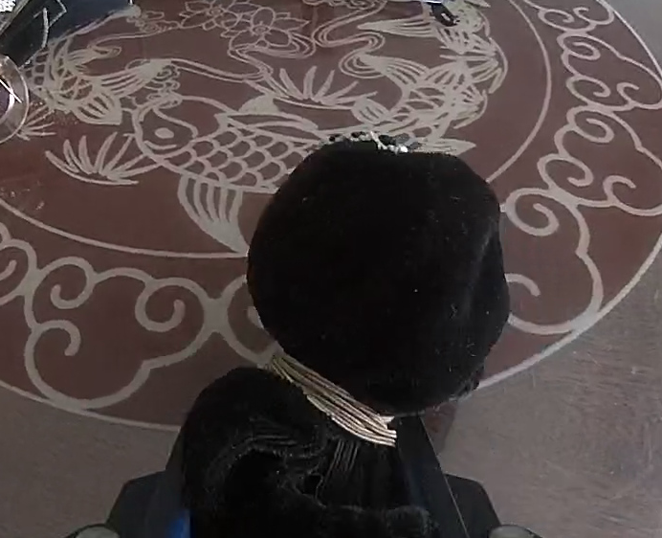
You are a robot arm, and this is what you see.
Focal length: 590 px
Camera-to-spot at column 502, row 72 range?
About 212 millimetres.
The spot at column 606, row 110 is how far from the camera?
About 202 millimetres.
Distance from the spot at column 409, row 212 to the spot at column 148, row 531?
About 67 millimetres.
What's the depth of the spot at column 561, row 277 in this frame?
About 159 millimetres.
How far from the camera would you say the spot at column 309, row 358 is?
About 105 millimetres.
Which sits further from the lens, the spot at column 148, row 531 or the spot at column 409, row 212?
The spot at column 409, row 212.
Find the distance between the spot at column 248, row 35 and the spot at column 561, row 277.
About 154 millimetres.
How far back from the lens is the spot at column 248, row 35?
About 226 millimetres.
